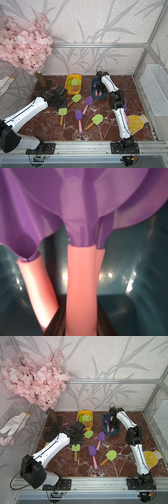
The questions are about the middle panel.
Prompt: For the teal tub at pixel (166,269), give the up-or-down offset from the gripper's boresight in the wrist image. (in cm)
Response: up: 4.1 centimeters

Prompt: The teal tub at pixel (166,269), left or right of the fingertips, and how much (cm)?
Response: right: 7.1 centimeters

